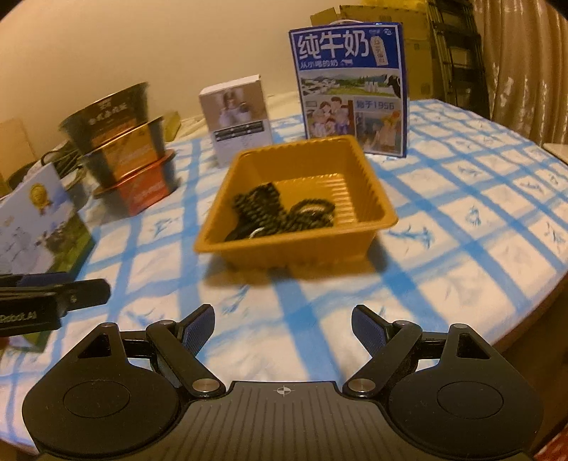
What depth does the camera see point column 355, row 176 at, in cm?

I'd estimate 37.2 cm.

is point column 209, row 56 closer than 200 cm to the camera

yes

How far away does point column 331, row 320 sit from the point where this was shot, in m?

It's 0.243 m away.

